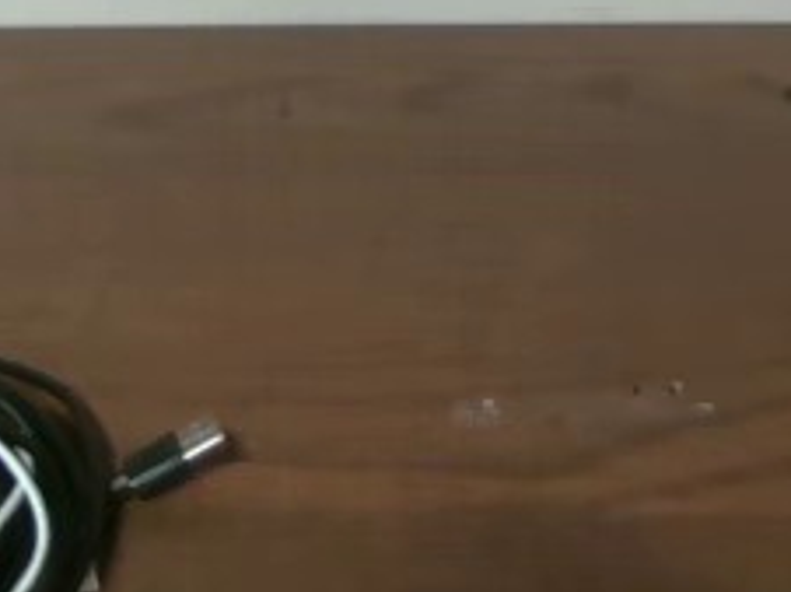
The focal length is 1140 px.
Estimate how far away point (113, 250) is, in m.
0.44
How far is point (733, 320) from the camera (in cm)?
39.1
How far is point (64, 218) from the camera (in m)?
0.46
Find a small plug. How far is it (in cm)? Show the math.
Position in the image: (194, 446)
Edge pixels: (117, 488), (226, 433)
Size in pixels = √((226 - 117)² + (488 - 433)²) = 122 px
Real size ≈ 3.4 cm
Depth = focal length · real size / size in pixels = 1140 · 3.4 / 122 = 31.8 cm
